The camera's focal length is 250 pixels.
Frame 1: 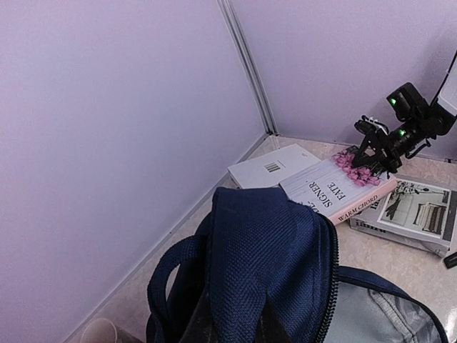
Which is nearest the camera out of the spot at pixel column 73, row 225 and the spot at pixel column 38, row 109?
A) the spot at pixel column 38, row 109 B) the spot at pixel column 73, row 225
A

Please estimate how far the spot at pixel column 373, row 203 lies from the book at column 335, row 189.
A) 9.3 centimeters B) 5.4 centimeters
A

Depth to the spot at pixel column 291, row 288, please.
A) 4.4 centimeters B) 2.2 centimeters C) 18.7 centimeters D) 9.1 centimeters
D

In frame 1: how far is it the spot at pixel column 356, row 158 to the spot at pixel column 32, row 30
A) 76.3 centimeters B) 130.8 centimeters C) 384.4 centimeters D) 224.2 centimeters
A

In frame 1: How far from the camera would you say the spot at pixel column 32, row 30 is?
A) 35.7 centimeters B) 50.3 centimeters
A

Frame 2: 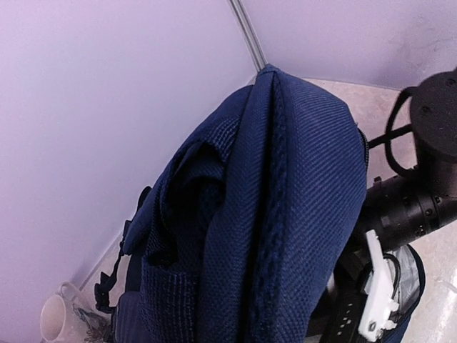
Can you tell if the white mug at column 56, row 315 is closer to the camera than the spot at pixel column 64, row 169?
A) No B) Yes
B

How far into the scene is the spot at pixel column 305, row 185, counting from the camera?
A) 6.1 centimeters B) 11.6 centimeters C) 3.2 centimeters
A

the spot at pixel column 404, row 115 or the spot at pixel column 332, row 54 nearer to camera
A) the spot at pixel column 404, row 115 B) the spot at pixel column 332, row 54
A

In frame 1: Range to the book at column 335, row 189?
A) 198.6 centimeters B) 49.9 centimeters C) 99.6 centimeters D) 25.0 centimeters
B

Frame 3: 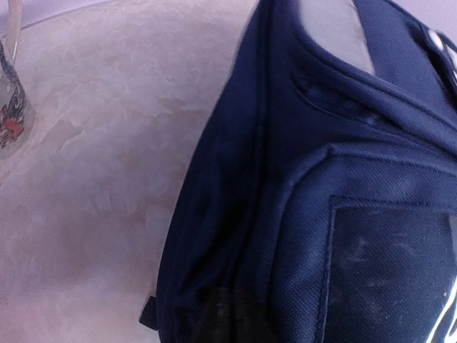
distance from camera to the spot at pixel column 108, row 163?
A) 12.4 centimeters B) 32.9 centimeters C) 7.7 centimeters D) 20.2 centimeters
D

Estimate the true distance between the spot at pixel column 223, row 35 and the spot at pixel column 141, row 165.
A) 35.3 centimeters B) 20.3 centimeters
B

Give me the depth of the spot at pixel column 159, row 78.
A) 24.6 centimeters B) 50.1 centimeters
A

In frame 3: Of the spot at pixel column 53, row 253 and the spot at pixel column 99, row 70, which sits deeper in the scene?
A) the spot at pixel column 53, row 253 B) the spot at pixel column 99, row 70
B

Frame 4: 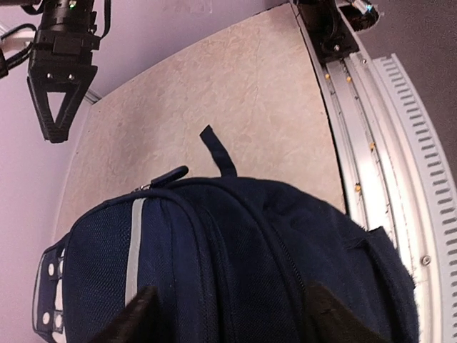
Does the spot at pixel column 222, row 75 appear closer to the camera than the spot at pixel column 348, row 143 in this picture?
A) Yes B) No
B

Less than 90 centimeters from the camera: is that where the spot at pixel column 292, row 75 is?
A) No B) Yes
B

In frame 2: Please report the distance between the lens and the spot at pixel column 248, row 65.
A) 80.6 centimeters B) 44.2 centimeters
A

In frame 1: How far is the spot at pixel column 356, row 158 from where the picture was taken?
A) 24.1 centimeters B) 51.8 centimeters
B

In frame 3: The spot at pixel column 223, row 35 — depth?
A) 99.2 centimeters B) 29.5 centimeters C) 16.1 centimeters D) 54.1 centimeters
B

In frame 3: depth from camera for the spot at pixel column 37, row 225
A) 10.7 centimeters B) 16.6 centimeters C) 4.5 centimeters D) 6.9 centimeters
B

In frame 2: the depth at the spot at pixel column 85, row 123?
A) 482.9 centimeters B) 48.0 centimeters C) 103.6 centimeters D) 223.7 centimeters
B

